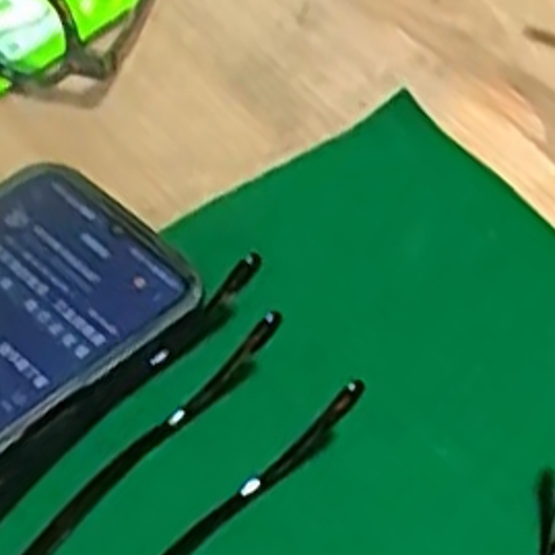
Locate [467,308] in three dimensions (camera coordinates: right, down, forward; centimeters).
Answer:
(5.8, 1.0, 38.9)

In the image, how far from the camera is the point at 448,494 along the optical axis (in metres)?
0.348

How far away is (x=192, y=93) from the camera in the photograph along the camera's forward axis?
46.3 centimetres

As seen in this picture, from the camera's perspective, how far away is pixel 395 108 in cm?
45.3

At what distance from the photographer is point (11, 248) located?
38.6 cm

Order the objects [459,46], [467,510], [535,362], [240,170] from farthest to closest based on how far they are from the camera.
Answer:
[459,46] → [240,170] → [535,362] → [467,510]

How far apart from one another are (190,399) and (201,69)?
15.7 cm

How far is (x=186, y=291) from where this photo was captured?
0.379m

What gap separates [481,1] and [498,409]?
20.0 cm

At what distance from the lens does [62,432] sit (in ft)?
1.167

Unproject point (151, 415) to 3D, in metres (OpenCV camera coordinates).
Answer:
(-0.036, 0.040, 0.358)

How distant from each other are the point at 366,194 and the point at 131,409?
11.5cm

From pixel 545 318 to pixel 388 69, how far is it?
0.127 meters

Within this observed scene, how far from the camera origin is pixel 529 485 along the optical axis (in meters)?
0.351

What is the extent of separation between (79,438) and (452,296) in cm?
12.4

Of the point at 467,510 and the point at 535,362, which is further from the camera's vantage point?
the point at 535,362

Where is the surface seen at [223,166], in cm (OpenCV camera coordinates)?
(-1.9, -3.8, 44.0)

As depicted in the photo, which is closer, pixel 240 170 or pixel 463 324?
pixel 463 324

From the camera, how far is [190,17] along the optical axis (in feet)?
1.613

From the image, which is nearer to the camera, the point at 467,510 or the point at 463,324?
the point at 467,510

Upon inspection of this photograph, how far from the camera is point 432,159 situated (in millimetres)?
438

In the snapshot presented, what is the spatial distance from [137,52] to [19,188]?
0.097 meters

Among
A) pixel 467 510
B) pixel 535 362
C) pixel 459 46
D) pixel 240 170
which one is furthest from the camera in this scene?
pixel 459 46
